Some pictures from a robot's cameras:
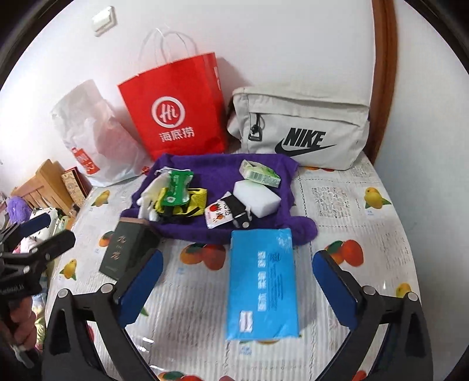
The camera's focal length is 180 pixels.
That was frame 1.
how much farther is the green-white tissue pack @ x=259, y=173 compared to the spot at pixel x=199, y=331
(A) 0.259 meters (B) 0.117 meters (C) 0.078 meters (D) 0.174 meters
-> (B)
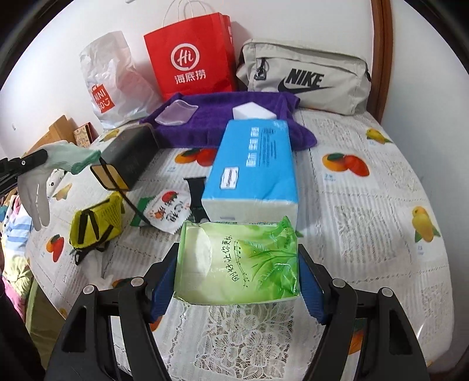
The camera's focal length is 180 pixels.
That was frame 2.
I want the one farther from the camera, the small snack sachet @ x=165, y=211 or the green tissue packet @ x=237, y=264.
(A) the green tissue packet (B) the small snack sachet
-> (B)
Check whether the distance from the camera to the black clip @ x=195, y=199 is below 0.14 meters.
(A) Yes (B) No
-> (B)
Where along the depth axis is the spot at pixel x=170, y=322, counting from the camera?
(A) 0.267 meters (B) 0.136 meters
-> (B)
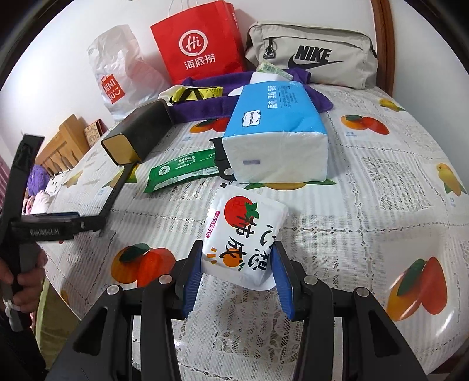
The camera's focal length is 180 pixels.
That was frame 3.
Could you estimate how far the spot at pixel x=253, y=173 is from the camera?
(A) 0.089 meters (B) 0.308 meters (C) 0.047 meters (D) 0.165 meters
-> (D)
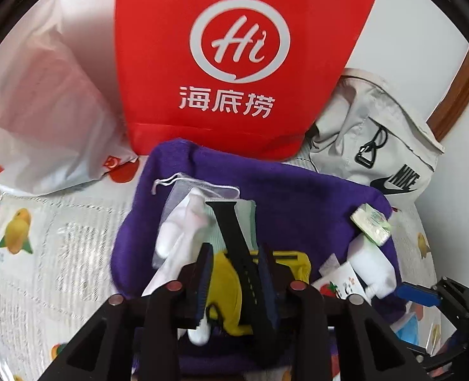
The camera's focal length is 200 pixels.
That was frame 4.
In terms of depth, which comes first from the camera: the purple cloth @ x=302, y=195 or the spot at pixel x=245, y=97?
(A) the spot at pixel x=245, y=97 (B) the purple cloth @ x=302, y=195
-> (A)
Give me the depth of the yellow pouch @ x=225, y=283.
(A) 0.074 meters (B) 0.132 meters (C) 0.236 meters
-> (B)
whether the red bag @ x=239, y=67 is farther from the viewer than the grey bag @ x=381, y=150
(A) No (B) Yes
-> (A)
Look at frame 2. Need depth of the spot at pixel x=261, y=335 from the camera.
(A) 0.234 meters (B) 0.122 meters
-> (B)
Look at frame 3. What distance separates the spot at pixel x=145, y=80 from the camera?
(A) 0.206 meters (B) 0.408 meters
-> (B)
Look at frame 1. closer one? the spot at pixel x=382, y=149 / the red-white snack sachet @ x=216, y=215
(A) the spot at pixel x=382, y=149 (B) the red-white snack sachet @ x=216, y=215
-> (B)
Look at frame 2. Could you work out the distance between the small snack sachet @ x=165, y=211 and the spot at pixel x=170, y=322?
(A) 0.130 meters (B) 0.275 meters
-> (A)
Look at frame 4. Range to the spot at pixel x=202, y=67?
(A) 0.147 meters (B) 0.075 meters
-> (A)
